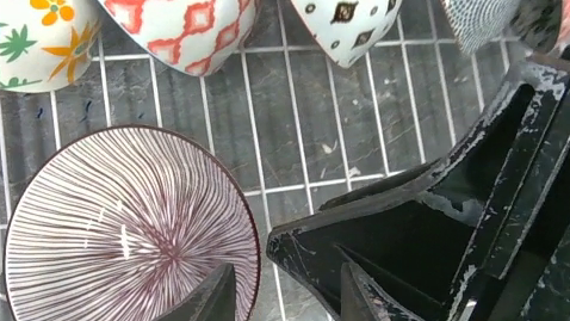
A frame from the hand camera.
Along the gripper's pointing direction, how far is the fingertip plane from the white bowl at (2, 12)?
Answer: 9.0 cm
How big is the sideways gap from the hand to the white bowl at (2, 12), and which way?
Answer: left by 10.7 cm
